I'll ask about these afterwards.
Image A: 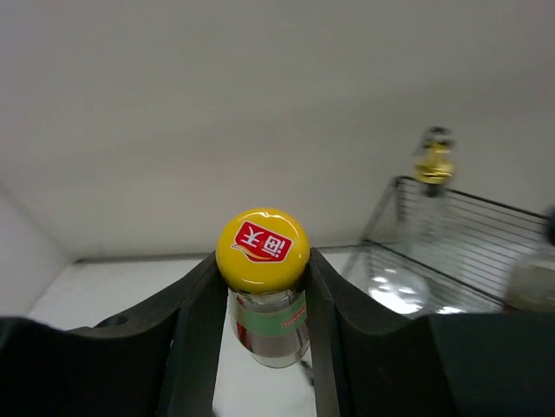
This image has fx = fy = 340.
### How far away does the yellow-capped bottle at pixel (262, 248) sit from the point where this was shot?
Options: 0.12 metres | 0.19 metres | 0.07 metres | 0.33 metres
0.12 metres

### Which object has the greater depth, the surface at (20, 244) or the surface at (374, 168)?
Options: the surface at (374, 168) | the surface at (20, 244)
the surface at (20, 244)

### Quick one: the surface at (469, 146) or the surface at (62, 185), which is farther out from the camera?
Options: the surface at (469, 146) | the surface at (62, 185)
the surface at (62, 185)

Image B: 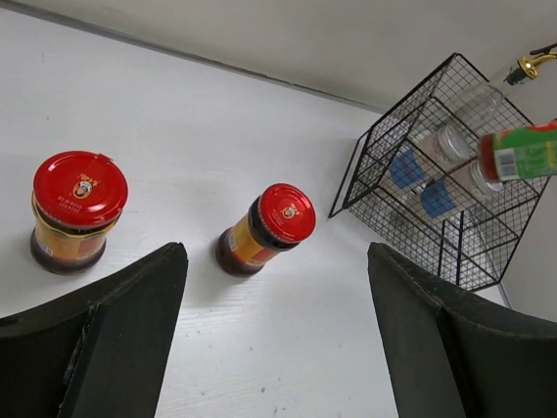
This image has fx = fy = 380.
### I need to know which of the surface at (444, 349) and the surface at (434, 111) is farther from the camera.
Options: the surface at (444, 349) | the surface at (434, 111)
the surface at (434, 111)

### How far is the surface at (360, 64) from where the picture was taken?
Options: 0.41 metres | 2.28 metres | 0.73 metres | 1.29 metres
0.73 metres

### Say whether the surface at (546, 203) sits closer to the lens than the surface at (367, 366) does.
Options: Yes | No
No

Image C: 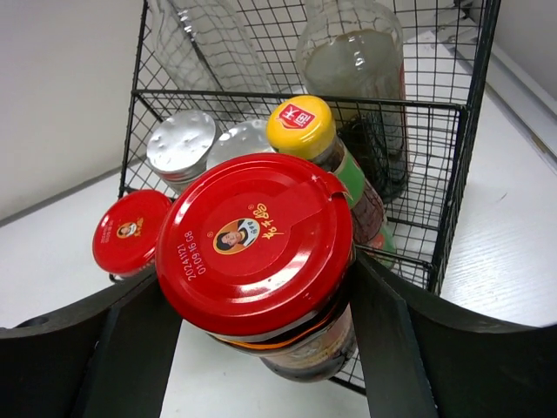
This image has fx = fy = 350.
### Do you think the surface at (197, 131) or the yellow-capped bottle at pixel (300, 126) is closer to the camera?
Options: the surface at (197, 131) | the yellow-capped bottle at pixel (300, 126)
the yellow-capped bottle at pixel (300, 126)

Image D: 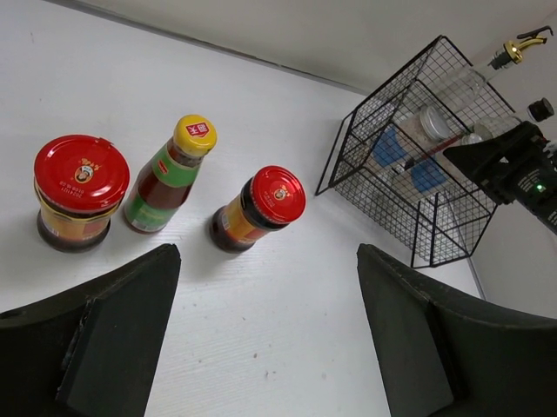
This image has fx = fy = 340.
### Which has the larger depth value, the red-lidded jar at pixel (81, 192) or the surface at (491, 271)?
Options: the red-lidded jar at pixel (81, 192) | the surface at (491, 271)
the surface at (491, 271)

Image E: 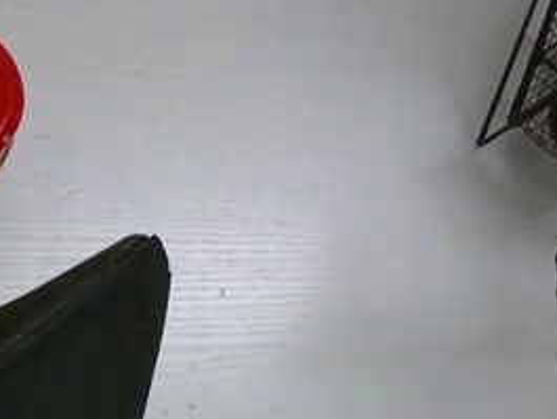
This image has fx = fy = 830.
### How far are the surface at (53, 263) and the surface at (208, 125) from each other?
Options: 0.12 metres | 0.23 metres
0.12 metres

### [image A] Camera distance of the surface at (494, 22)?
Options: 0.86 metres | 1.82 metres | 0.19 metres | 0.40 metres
0.40 metres

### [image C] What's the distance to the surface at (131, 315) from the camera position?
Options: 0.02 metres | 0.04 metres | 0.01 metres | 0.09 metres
0.09 metres

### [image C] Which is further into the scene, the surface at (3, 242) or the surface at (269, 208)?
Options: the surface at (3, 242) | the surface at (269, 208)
the surface at (3, 242)

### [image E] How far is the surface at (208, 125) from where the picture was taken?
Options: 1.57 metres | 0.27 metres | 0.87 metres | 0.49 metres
0.49 metres

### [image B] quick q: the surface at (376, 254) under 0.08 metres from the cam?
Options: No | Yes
No

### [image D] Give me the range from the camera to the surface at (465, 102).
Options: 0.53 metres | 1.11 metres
0.53 metres

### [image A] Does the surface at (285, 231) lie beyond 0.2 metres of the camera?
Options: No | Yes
No

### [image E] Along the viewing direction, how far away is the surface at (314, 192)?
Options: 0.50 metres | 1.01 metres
0.50 metres

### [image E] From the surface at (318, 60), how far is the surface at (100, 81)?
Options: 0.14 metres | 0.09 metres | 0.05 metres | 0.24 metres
0.14 metres

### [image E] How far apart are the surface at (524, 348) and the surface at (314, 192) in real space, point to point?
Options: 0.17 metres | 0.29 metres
0.17 metres

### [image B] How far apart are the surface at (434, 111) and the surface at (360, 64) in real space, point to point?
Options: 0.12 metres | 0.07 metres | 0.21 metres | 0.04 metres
0.21 metres

